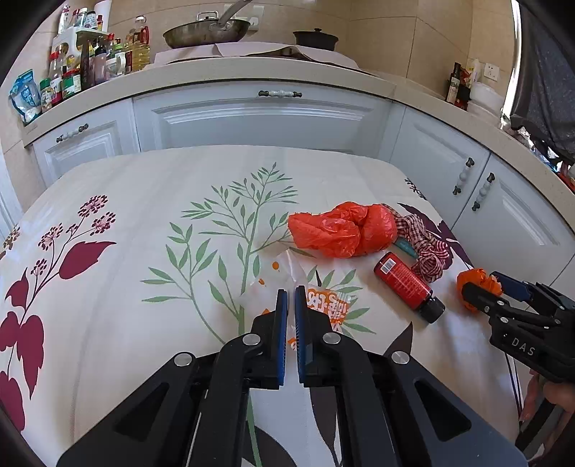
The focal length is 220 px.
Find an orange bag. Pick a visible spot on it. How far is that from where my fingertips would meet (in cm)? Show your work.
Where the fingertips would meet: pixel (290, 298), depth ≈ 13.1 cm
Orange bag: pixel (352, 229), depth ≈ 17.5 cm
Forward = object depth - fingertip depth = 17.5 - 13.1 = 4.4 cm
Right of the fingertips ≈ 5.1 cm
Down from the fingertips ≈ -4.5 cm
Straight-line distance = √(forward² + right² + down²) = √(4.4² + 5.1² + (-4.5)²) = 8.1 cm
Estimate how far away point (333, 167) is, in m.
0.336
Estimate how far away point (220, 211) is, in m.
0.227
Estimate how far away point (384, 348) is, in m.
0.136
